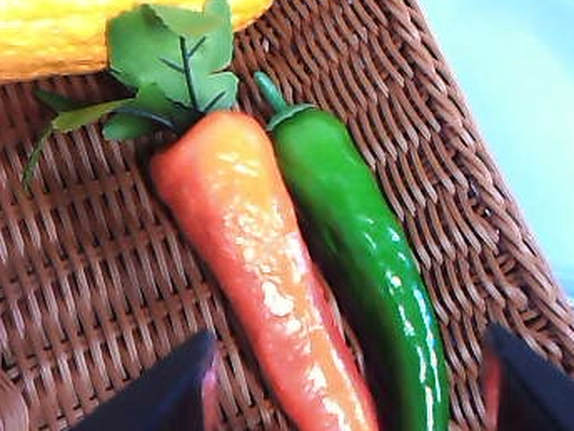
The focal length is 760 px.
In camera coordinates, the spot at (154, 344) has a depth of 26.3 cm.
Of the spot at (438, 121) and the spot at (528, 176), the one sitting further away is the spot at (528, 176).
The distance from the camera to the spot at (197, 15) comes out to 24.9 cm.
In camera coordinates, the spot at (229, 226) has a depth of 24.5 cm.
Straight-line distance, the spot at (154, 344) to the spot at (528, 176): 19.4 cm.
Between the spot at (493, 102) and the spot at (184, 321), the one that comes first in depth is the spot at (184, 321).
